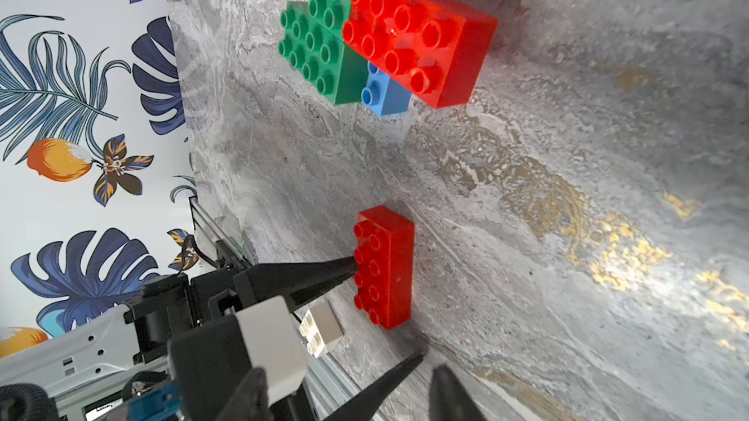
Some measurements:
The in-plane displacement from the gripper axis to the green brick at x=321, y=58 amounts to 1.8 centimeters left and 5.1 centimeters up.
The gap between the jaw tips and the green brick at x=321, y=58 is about 14.6 centimeters.
